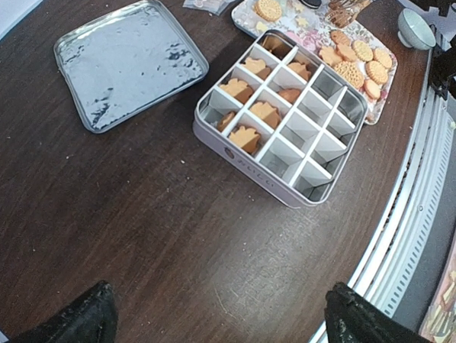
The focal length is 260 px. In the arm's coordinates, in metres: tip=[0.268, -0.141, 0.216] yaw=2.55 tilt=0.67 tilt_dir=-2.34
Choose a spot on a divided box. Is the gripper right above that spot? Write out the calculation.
Divided box: at (297, 160)
Going straight down, the gripper lands at: (197, 252)
Gap right in the picture ≈ 0.114 m
Gap up in the picture ≈ 0.108 m
Picture right, in the arm's axes = (cos(yaw), sin(yaw)) = (cos(2.55), sin(2.55)) = (-0.830, 0.558)
Picture up, in the arm's axes = (-sin(yaw), cos(yaw)) = (-0.558, -0.830)
Move = gap right · picture right + gap up · picture up = 0.114 · (-0.830, 0.558) + 0.108 · (-0.558, -0.830) = (-0.155, -0.026) m
New position = tip + move = (0.268, -0.141) + (-0.155, -0.026) = (0.113, -0.167) m
Distance to move = √((-0.155)² + (-0.026)²) = 0.157 m
Lined up (within 0.02 m)? 0.157 ≥ 0.02, so no
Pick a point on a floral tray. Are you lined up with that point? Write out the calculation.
Floral tray: at (313, 37)
Going straight down, the gripper lands at: (197, 252)
Gap right in the picture ≈ 0.188 m
Gap up in the picture ≈ 0.342 m
Picture right, in the arm's axes = (cos(yaw), sin(yaw)) = (cos(2.55), sin(2.55)) = (-0.830, 0.558)
Picture up, in the arm's axes = (-sin(yaw), cos(yaw)) = (-0.558, -0.830)
Move = gap right · picture right + gap up · picture up = 0.188 · (-0.830, 0.558) + 0.342 · (-0.558, -0.830) = (-0.347, -0.179) m
New position = tip + move = (0.268, -0.141) + (-0.347, -0.179) = (-0.079, -0.320) m
Distance to move = √((-0.347)² + (-0.179)²) = 0.390 m
Lined up (within 0.02 m)? 0.390 ≥ 0.02, so no
